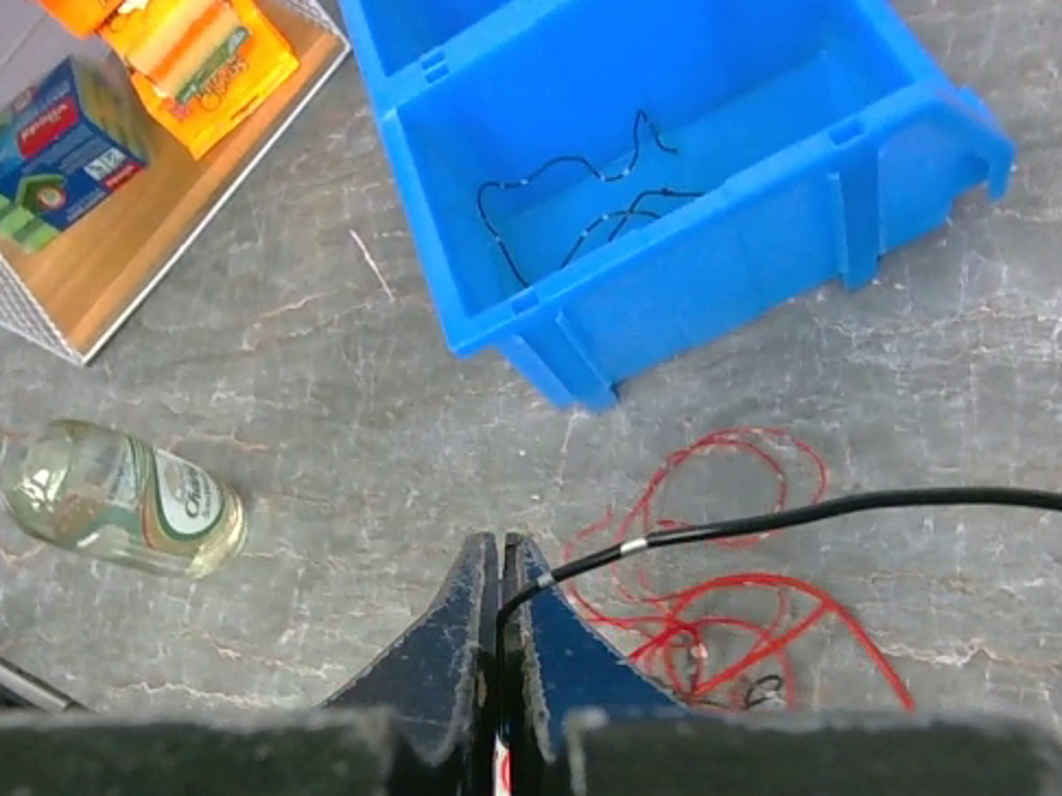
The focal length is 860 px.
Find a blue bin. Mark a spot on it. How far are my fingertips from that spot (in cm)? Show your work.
Where the fingertips would meet: at (498, 561), depth: about 14.9 cm
Blue bin: at (654, 132), depth: about 46.6 cm
Forward = object depth - fingertip depth = 46.6 - 14.9 = 31.7 cm
Right of the fingertips: about 8.0 cm
Down from the fingertips: about -19.5 cm
Total distance = sqrt(forward^2 + right^2 + down^2) = sqrt(31.7^2 + 8.0^2 + (-19.5)^2) = 38.1 cm
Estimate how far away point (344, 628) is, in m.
0.456
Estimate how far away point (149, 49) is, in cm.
55.2
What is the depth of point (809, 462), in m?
0.389
